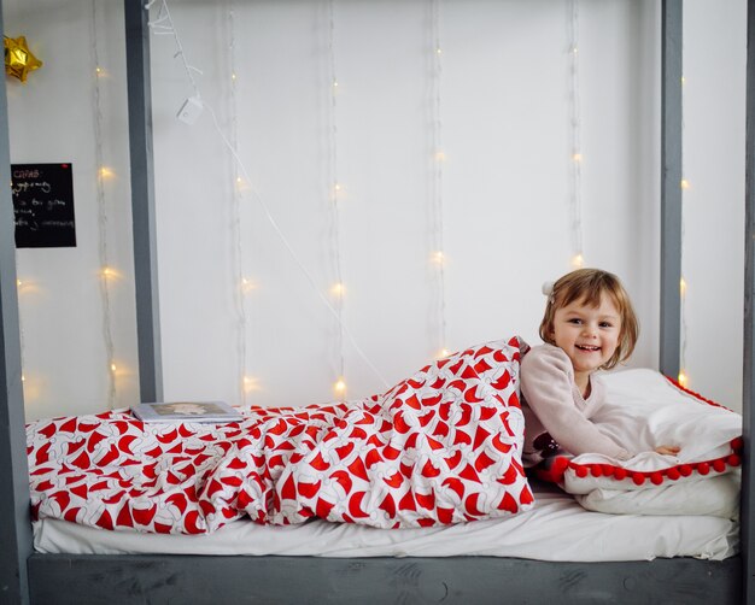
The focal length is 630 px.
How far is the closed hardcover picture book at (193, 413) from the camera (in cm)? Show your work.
Edges: (132, 412), (241, 412)
True size ≈ 33.0 cm
Size in the image = 241 - 132 = 109 px
Distance from the camera = focal length * true size / size in the image = 630 * 33.0 / 109 = 190.7 cm
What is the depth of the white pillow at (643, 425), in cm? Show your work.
Edges: (562, 469), (739, 452)
True size ≈ 36.8 cm
Size in the image = sqrt((739 - 562)^2 + (469 - 452)^2) = 178 px
Distance from the camera = focal length * true size / size in the image = 630 * 36.8 / 178 = 130.2 cm
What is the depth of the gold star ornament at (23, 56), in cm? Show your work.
Edges: (22, 35), (22, 83)
True size ≈ 17.1 cm
Size in the image = 83 - 35 = 48 px
Distance from the camera = focal length * true size / size in the image = 630 * 17.1 / 48 = 224.4 cm
